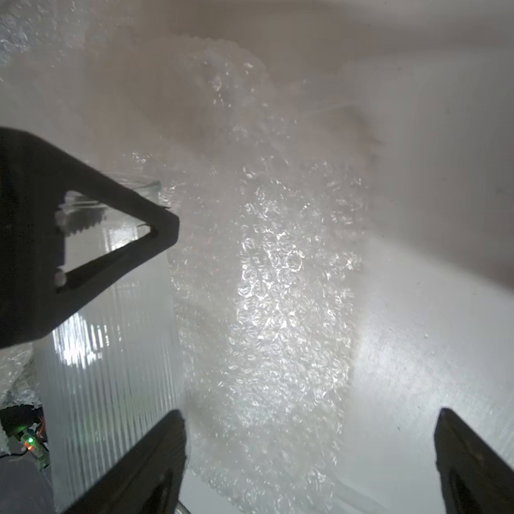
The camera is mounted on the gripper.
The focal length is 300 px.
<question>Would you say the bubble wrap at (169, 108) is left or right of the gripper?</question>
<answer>left</answer>
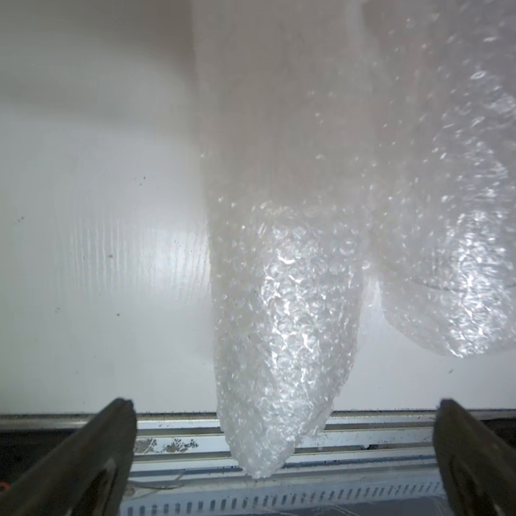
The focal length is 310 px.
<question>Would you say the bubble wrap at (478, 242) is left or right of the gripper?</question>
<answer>right</answer>
